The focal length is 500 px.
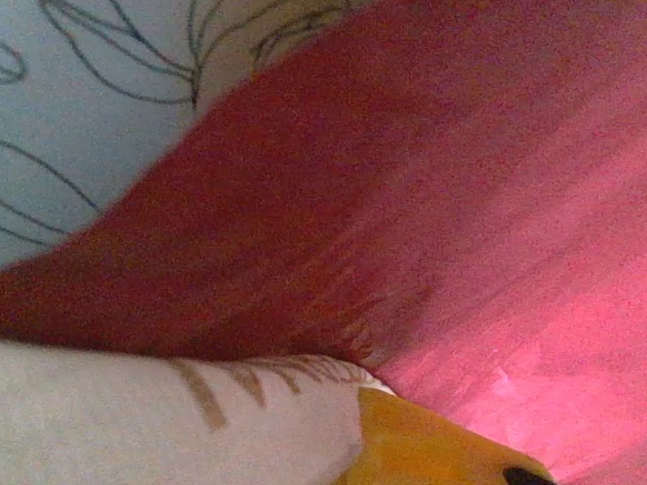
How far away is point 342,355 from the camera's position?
91mm

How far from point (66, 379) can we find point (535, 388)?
0.11 meters

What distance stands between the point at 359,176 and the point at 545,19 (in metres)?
0.03

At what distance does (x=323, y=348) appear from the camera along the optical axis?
3.44 inches

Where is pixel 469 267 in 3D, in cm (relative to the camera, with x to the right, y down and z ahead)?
(2.6, 0.4, 8.8)

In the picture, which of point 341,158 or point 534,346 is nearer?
point 341,158

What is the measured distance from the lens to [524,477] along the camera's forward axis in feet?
0.20

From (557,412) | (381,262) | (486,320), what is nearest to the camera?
(381,262)

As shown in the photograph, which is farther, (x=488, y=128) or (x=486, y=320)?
(x=486, y=320)

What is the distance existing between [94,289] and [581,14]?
0.07m

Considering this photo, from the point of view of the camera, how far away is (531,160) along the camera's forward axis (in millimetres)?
75

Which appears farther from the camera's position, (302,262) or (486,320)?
(486,320)

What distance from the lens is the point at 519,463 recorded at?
2.55 inches

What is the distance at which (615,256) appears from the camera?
9.8 centimetres

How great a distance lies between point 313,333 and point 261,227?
0.03m

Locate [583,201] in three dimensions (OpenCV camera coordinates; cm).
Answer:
(4.5, -0.7, 8.6)

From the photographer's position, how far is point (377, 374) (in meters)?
0.10

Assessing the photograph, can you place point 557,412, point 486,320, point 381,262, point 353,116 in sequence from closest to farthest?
point 353,116, point 381,262, point 486,320, point 557,412

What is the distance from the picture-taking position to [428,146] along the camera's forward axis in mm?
66

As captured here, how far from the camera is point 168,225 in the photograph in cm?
5.6

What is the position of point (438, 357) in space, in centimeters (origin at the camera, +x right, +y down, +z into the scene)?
(2.4, 2.4, 10.3)

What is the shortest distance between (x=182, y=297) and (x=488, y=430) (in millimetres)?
97

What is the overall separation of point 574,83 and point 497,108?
12mm
